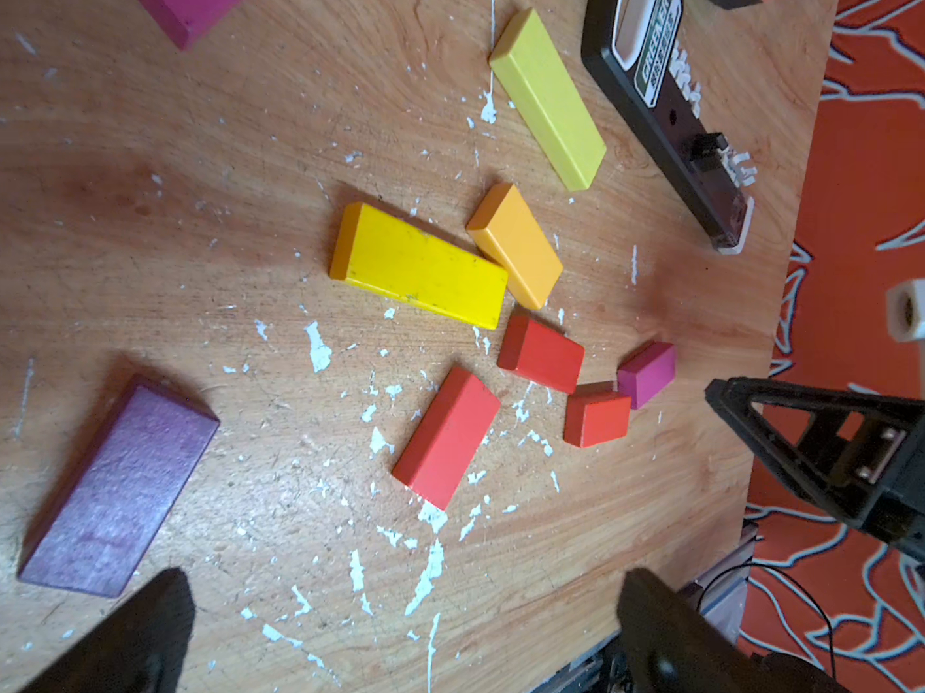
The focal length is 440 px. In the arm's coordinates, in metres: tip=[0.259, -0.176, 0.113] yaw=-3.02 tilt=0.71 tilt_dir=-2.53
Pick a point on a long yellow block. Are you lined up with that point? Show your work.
Long yellow block: at (389, 257)
Where the gripper would land if lowered vertically: (252, 448)
Error right in the image ~ 0.054 m
Error up in the image ~ 0.068 m
Image right, in the arm's axes = (cos(yaw), sin(yaw)) = (cos(-3.02), sin(-3.02)) = (-0.993, -0.121)
Image up, in the arm's axes = (-sin(yaw), cos(yaw)) = (0.121, -0.993)
Move = error right * image right + error up * image up = 0.054 * (-0.993, -0.121) + 0.068 * (0.121, -0.993) = (-0.045, -0.074) m
Target = tip + move = (0.259, -0.176) + (-0.045, -0.074) = (0.214, -0.250) m
Length of the move = sqrt((-0.045)**2 + (-0.074)**2) = 0.087 m
Lined up (within 0.02 m)? 0.087 >= 0.02, so no
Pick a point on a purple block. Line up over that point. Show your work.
Purple block: at (101, 518)
Where the gripper would land if lowered vertically: (252, 448)
Error right in the image ~ -0.050 m
Error up in the image ~ -0.005 m
Image right, in the arm's axes = (cos(yaw), sin(yaw)) = (cos(-3.02), sin(-3.02)) = (-0.993, -0.121)
Image up, in the arm's axes = (-sin(yaw), cos(yaw)) = (0.121, -0.993)
Move = error right * image right + error up * image up = -0.050 * (-0.993, -0.121) + (-0.005) * (0.121, -0.993) = (0.049, 0.011) m
Target = tip + move = (0.259, -0.176) + (0.049, 0.011) = (0.308, -0.165) m
Length of the move = sqrt(0.049**2 + 0.011**2) = 0.050 m
Lined up before the move (within 0.02 m)? 0.050 >= 0.02, so no
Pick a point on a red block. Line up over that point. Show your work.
Red block: at (450, 434)
Where the gripper would land if lowered vertically: (252, 448)
Error right in the image ~ 0.090 m
Error up in the image ~ -0.010 m, ignoring height (the point only appears above the landing spot because of the viewpoint)
Image right, in the arm's axes = (cos(yaw), sin(yaw)) = (cos(-3.02), sin(-3.02)) = (-0.993, -0.121)
Image up, in the arm's axes = (-sin(yaw), cos(yaw)) = (0.121, -0.993)
Move = error right * image right + error up * image up = 0.090 * (-0.993, -0.121) + (-0.010) * (0.121, -0.993) = (-0.091, -0.001) m
Target = tip + move = (0.259, -0.176) + (-0.091, -0.001) = (0.168, -0.177) m
Length of the move = sqrt((-0.091)**2 + (-0.001)**2) = 0.091 m
Lined up before the move (within 0.02 m)? 0.091 >= 0.02, so no
